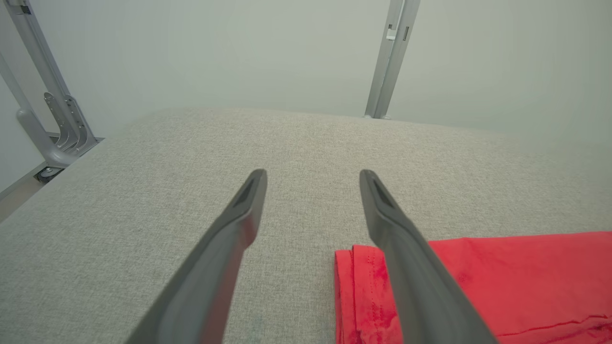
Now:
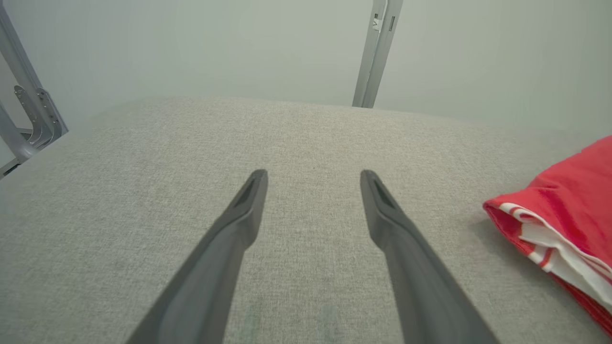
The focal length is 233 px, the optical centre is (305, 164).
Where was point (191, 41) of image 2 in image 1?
[210, 52]
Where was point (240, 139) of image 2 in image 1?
[260, 154]
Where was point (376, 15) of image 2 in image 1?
[390, 26]
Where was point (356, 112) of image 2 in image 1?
[370, 125]
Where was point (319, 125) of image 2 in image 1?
[334, 139]
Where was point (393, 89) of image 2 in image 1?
[406, 97]
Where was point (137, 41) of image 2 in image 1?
[159, 52]
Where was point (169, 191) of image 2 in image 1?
[198, 205]
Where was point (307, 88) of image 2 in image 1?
[321, 96]
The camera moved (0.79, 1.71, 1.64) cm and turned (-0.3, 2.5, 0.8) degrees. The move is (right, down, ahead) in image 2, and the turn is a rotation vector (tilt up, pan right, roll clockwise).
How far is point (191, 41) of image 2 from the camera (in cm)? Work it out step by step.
Match in image 1: (210, 52)
Lens distortion: small
With the camera's turn undone = (210, 52) rotated by (0.3, -2.5, -0.8) degrees = (196, 50)
Shift in y = 50 - 41 = 9 px, too small to triangulate
Depth by eye ~ 62.5 cm
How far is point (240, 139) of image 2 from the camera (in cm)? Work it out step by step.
Match in image 1: (260, 154)
Lens distortion: small
With the camera's turn undone = (260, 154) rotated by (0.3, -2.5, -0.8) degrees = (249, 153)
Shift in y = 153 - 139 = 14 px
Pixels from centre = 153 - 164 = -11 px
Depth = (focal length * move down - pixels from centre * move ahead) / shift = (233 * 1.71 - (-11) * 1.64) / 14 = (398.43 - (-18.04)) / 14 = 416.47 / 14 = 29.7 cm
